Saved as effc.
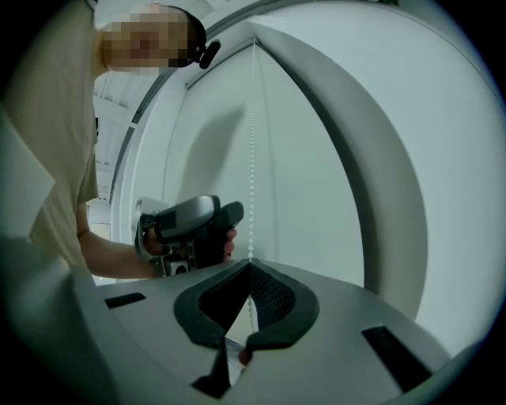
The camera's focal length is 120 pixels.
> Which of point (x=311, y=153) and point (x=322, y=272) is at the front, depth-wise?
point (x=322, y=272)
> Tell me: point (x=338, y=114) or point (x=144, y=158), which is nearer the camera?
point (x=338, y=114)
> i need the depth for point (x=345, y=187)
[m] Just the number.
0.181
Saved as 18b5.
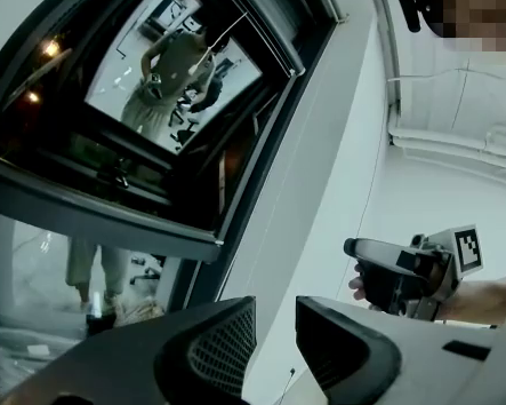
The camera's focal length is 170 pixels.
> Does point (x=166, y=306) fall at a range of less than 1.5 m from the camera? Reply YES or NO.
YES
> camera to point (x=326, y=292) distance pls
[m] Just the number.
0.754
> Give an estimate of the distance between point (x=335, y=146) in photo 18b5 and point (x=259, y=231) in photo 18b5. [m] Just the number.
0.374
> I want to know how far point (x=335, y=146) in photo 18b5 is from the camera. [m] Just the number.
0.496
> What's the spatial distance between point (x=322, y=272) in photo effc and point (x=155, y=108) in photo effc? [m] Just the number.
1.129
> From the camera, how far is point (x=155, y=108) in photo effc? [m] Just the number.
0.548
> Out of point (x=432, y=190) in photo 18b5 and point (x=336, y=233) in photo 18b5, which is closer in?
point (x=336, y=233) in photo 18b5
